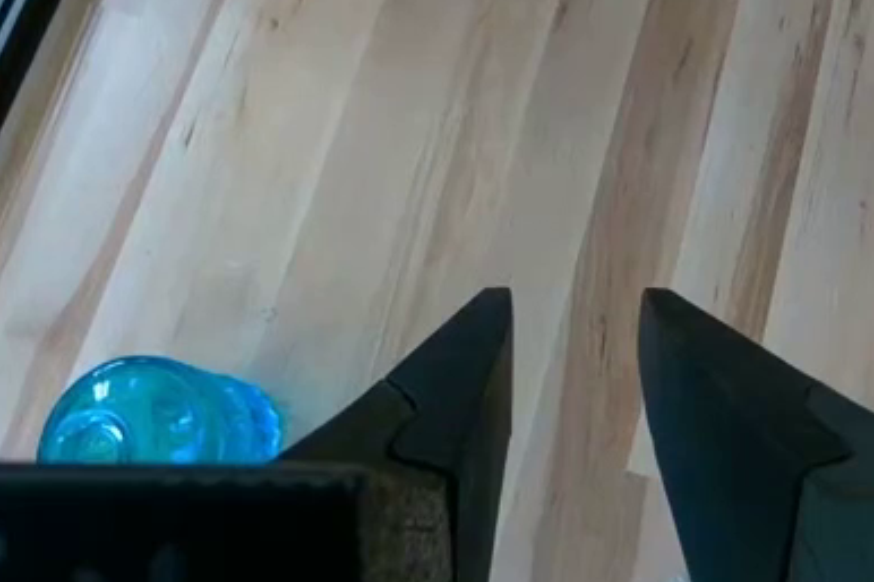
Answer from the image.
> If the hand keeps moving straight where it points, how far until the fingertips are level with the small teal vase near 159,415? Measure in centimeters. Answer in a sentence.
Depth-wise, along the approach, the small teal vase near 159,415 lies in front of the fingers by 12.4 cm.
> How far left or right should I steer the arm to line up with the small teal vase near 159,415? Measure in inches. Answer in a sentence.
To line the gripper up with the small teal vase near 159,415, it needs to move 5.5 in left.
